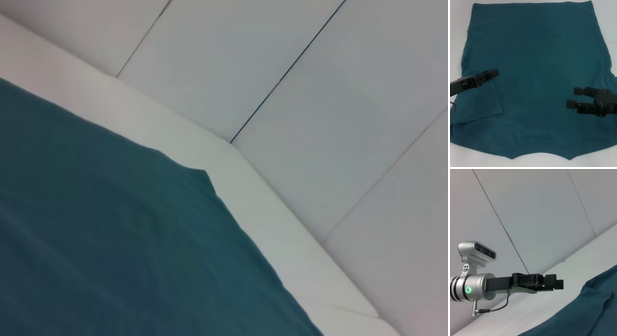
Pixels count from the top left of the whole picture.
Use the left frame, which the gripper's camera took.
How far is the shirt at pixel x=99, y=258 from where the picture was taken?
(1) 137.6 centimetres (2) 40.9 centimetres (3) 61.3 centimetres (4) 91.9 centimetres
2
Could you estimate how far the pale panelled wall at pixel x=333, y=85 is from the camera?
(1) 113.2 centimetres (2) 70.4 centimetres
1
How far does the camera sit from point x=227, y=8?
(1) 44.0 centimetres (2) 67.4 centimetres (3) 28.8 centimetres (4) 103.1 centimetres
4
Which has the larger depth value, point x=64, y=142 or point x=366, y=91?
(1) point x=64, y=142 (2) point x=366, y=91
2
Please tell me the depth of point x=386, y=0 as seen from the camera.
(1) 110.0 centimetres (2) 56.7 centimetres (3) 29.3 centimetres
1
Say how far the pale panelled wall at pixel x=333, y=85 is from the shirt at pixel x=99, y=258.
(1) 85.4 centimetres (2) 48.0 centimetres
1
